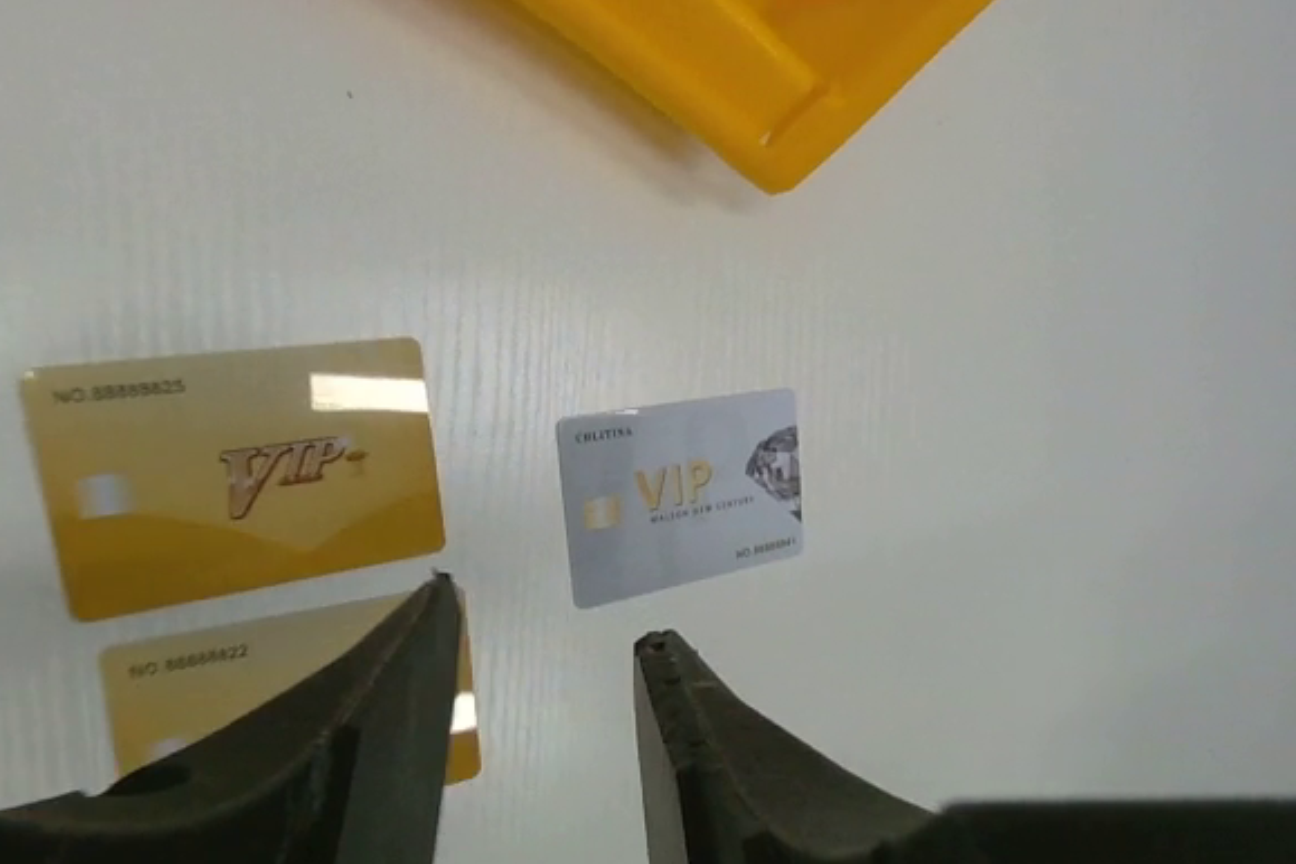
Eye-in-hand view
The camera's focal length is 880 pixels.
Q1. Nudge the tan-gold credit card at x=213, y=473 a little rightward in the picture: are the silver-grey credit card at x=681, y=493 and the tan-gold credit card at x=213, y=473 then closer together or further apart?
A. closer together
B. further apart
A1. A

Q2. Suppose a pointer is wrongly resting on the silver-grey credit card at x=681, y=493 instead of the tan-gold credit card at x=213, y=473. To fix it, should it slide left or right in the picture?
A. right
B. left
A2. B

